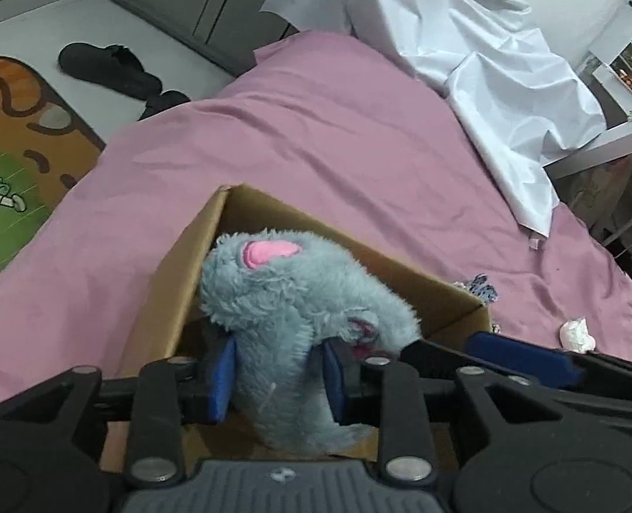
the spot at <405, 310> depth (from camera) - 151 mm
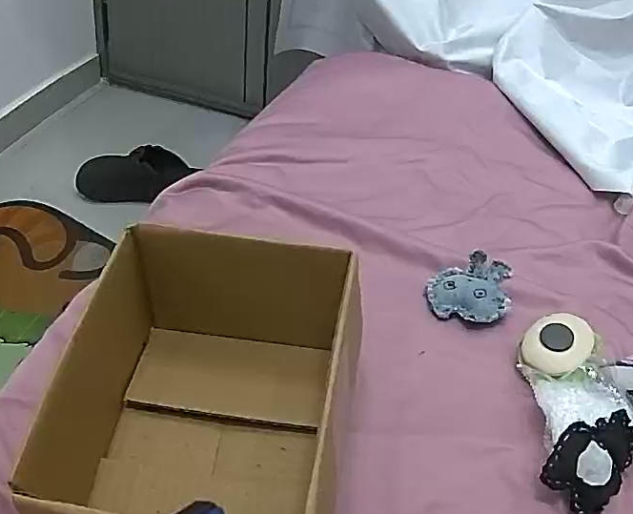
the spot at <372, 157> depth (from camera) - 677 mm
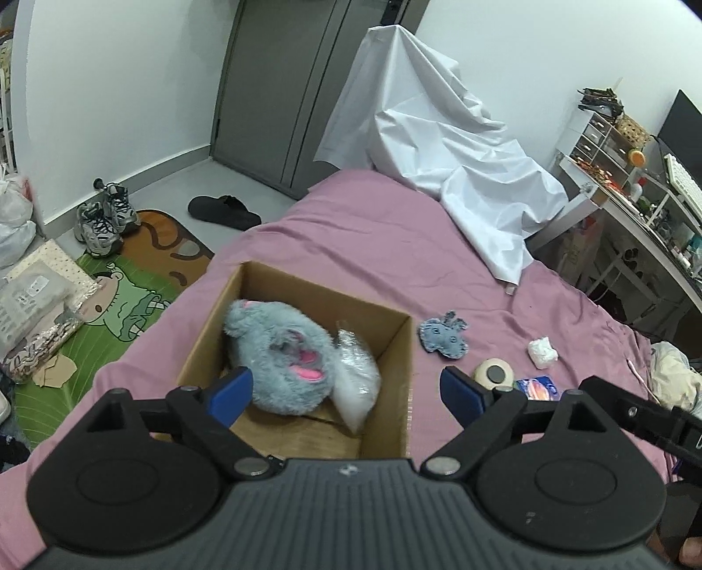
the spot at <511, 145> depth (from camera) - 839 mm
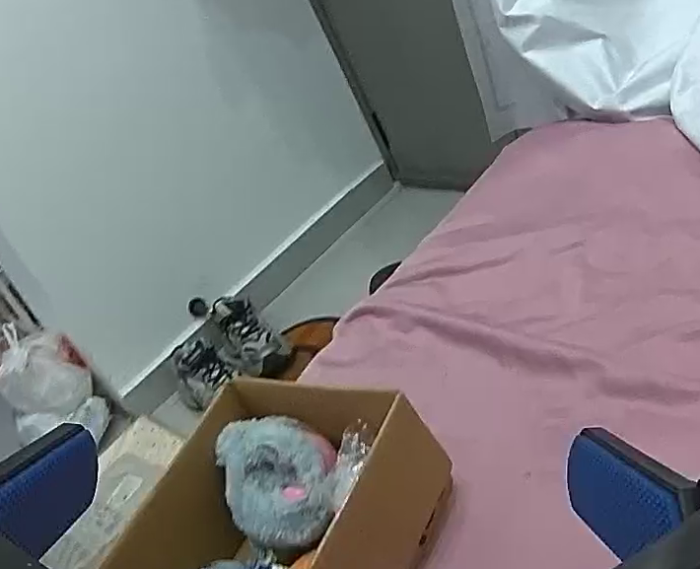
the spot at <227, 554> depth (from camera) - 506 mm
